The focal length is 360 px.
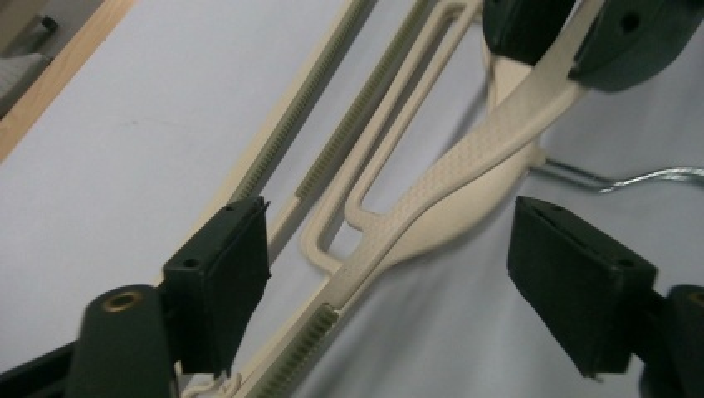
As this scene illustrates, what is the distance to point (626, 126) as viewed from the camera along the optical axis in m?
0.144

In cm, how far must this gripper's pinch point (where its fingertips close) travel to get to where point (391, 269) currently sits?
4.4

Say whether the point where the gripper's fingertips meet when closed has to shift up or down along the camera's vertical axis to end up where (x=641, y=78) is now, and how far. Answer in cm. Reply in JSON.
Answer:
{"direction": "up", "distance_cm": 3.2}

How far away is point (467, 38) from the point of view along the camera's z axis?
0.606ft

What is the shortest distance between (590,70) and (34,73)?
6.094 ft

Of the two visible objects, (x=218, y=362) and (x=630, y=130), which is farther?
(x=630, y=130)

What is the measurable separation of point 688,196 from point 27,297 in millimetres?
323

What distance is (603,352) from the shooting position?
0.218 ft

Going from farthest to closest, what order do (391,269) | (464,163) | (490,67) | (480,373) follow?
(490,67)
(391,269)
(480,373)
(464,163)

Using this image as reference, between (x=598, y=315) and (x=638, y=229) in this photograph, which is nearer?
(x=598, y=315)

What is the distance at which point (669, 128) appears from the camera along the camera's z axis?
13.9 cm

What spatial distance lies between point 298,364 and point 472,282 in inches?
3.04

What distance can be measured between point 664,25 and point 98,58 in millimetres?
343

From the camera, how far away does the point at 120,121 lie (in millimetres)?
243

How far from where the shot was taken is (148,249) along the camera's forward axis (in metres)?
0.194

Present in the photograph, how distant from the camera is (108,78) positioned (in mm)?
266

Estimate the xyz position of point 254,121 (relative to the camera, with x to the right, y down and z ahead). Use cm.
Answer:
(-5.6, -4.4, 20.6)

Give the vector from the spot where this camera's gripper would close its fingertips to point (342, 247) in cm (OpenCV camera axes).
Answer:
(-1.4, 1.5, 4.8)

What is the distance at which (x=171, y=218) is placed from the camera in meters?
0.197

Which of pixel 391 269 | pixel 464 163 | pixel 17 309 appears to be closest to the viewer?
pixel 464 163

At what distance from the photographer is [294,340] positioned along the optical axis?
0.491 ft

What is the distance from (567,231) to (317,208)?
0.115 m

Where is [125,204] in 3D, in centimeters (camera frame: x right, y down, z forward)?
(-13.5, 0.4, 21.2)

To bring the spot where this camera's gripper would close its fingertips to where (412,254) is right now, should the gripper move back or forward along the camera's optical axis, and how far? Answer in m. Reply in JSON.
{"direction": "forward", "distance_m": 0.035}

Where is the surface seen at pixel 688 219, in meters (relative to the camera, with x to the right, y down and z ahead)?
(0.119, 0.007, 0.126)

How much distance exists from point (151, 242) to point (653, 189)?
231mm

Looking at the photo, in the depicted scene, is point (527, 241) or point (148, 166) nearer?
point (527, 241)
